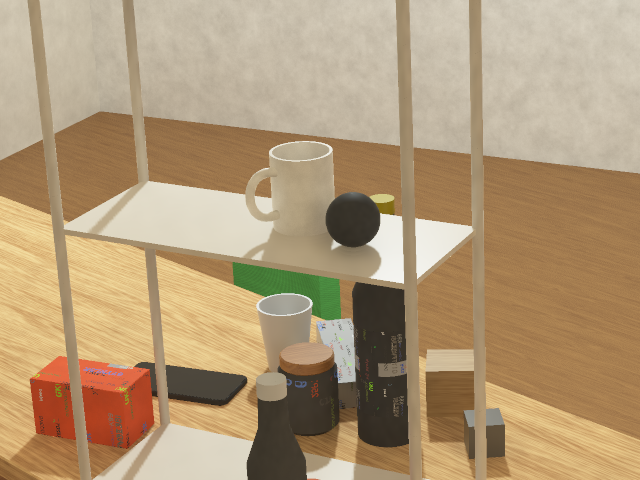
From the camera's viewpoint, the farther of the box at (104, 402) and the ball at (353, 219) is the box.
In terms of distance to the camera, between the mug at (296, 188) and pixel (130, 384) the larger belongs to pixel (130, 384).
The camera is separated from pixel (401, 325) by 1.94 metres.
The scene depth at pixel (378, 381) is 1.97 metres.
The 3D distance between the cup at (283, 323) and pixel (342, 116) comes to 3.67 metres.
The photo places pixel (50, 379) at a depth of 2.04 metres.
